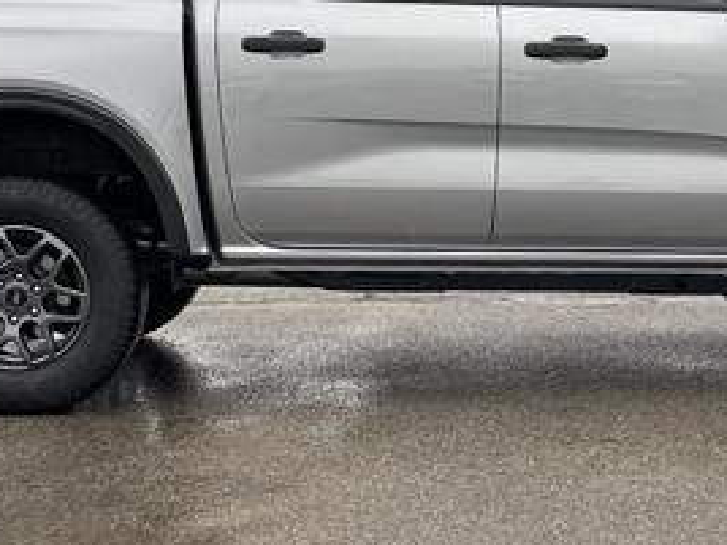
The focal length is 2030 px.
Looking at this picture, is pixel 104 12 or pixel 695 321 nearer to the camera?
pixel 104 12

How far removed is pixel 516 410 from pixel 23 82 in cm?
192

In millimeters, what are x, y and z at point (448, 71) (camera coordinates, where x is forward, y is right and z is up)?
(6432, 272, 639)

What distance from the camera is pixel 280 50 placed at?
6.44 metres

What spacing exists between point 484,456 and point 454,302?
2.47 metres

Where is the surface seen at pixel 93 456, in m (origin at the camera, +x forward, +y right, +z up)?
(6.29, -0.82, -0.56)

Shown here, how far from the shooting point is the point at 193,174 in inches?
258

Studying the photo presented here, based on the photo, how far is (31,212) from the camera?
661cm

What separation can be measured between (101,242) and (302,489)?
3.99 ft

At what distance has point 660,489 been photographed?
18.9 ft

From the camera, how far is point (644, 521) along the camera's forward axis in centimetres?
547

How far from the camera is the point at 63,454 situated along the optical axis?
20.7ft

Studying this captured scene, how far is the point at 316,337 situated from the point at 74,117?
178 cm

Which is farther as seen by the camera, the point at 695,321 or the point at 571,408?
the point at 695,321

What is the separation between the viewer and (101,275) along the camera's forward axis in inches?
260

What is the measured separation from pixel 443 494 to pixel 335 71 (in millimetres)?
1473

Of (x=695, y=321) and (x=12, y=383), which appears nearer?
(x=12, y=383)

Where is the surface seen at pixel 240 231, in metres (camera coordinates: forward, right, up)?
(6.63, -0.40, 0.13)

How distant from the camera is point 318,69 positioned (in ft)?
21.2

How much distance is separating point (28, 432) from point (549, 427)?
166 centimetres

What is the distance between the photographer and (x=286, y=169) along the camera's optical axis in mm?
6528
